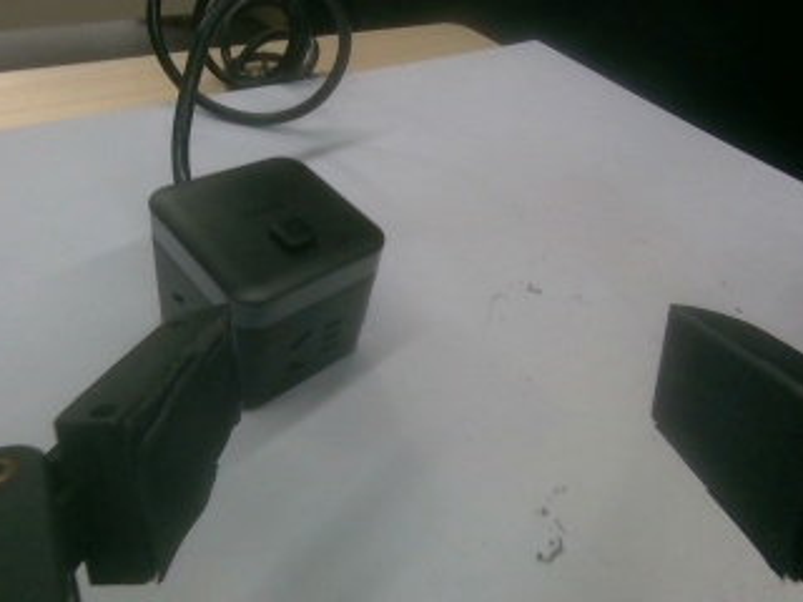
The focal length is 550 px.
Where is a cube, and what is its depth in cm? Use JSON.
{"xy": [269, 269], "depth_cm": 15.9}
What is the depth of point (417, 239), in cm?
28.0
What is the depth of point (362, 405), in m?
0.202
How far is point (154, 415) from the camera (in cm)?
6.6
